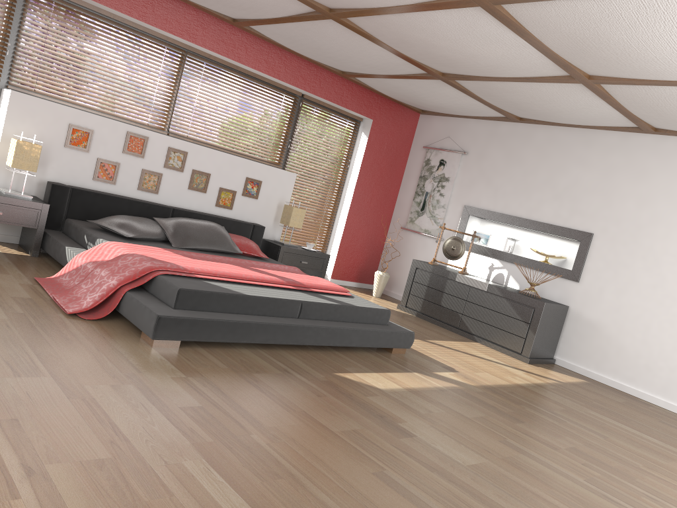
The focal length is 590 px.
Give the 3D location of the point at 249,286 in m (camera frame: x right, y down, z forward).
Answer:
(-0.60, 0.22, 3.97)

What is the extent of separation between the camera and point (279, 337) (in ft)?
12.1

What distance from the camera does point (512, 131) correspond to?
22.0 feet

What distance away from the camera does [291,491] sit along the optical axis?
6.72 ft

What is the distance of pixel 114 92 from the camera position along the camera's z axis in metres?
5.34

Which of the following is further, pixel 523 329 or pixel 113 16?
pixel 523 329

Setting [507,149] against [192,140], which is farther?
[507,149]

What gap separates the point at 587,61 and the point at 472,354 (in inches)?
103

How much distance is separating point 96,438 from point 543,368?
4488 mm

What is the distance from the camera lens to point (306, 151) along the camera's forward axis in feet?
22.9

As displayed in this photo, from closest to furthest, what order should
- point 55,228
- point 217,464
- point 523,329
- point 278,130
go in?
point 217,464
point 55,228
point 523,329
point 278,130

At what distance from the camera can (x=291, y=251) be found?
20.3 feet

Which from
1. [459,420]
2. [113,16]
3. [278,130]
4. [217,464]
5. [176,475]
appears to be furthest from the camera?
[278,130]

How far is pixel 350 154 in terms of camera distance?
24.3ft

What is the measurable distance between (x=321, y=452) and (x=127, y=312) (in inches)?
61.5

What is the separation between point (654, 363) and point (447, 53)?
3.34 m

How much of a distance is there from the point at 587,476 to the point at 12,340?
2890 mm

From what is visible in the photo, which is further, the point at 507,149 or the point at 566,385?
the point at 507,149

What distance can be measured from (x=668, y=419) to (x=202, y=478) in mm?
4299

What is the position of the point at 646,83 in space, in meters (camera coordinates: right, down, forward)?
(2.14, -1.19, 4.07)

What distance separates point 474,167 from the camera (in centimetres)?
701

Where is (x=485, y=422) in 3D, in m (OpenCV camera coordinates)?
(0.86, 0.98, 3.42)

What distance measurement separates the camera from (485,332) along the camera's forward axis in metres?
5.97
